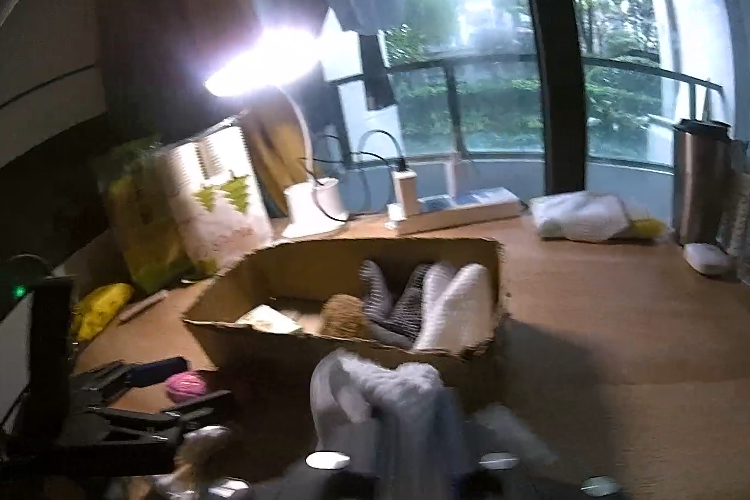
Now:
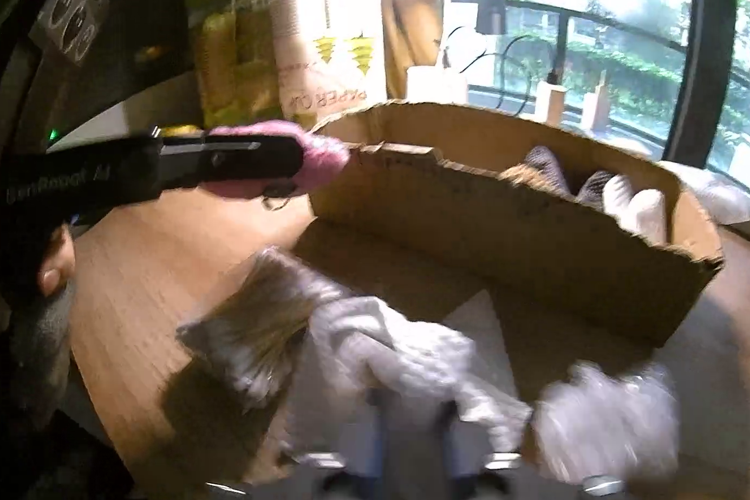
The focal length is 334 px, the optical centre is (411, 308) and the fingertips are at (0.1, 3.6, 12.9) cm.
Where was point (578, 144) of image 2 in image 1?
[397, 247]
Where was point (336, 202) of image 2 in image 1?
[221, 358]
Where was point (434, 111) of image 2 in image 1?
[286, 251]
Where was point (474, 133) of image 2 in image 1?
[318, 263]
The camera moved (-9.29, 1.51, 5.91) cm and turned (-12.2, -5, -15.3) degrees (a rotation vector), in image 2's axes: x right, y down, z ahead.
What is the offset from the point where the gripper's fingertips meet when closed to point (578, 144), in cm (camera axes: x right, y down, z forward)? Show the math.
In image 1: (397, 247)
Lens distortion: too large to triangulate
Depth by eye ≈ 20.8 cm
Right of the camera ≈ 12.6 cm
Down from the camera ≈ -12.4 cm
Offset = (right, down, depth) - fingertips = (12.6, -12.4, 20.8) - (0.1, 3.6, 12.9) = (12.5, -16.0, 7.9) cm
Between the fingers? no
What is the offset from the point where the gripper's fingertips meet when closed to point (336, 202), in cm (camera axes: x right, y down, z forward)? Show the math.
In image 1: (221, 358)
Lens distortion: too large to triangulate
Depth by eye ≈ 21.2 cm
Right of the camera ≈ -5.1 cm
Down from the camera ≈ -7.1 cm
Offset = (right, down, depth) - fingertips = (-5.1, -7.1, 21.2) - (0.1, 3.6, 12.9) = (-5.2, -10.7, 8.3) cm
Between the fingers? no
